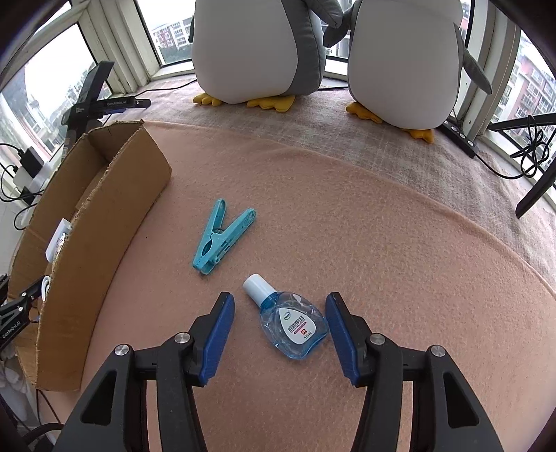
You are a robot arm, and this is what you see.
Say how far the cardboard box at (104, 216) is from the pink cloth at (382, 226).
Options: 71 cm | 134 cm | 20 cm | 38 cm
20 cm
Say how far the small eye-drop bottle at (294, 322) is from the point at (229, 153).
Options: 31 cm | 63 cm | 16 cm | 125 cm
16 cm
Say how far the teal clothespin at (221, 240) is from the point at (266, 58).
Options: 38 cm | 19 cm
19 cm
